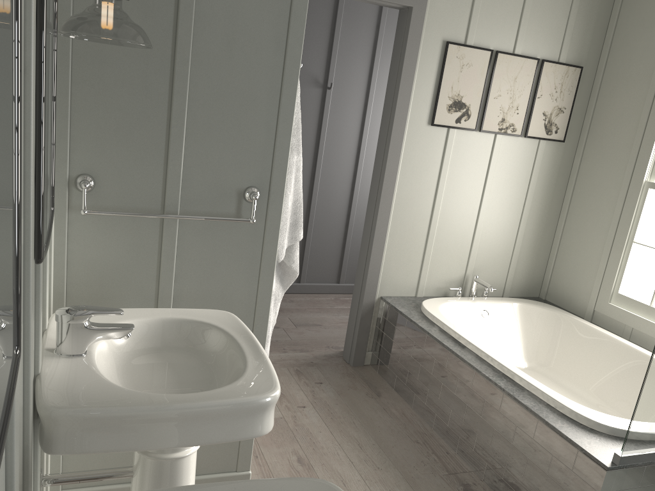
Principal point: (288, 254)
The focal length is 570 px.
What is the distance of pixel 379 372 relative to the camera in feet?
11.4

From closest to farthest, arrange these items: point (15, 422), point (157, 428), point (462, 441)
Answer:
point (15, 422) < point (157, 428) < point (462, 441)

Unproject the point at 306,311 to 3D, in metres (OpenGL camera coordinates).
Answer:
(0.15, -0.44, -4.39)

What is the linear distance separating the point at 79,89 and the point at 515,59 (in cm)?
261

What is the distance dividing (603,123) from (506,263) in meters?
1.03

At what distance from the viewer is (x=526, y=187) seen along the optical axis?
142 inches

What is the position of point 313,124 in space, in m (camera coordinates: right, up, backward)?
(0.20, 1.01, -4.40)

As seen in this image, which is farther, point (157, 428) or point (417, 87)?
point (417, 87)

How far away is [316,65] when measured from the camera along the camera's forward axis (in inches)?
169

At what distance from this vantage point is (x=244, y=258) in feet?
6.64

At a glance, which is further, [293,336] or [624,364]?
[293,336]

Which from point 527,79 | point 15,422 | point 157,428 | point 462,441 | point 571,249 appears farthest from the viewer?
point 571,249

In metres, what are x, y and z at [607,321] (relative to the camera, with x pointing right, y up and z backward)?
(1.93, -0.41, -3.42)

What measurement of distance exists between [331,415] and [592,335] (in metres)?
1.63

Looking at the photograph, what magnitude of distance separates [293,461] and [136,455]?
1202 millimetres

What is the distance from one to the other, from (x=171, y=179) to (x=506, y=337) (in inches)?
99.3

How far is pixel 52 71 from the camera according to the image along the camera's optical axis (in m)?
1.29

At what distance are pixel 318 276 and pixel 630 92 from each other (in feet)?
8.43

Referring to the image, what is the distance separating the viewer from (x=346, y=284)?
4.90 meters

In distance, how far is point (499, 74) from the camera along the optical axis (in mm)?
3296

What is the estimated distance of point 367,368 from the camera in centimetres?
355

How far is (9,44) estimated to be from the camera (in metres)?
0.56

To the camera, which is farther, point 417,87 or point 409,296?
point 409,296
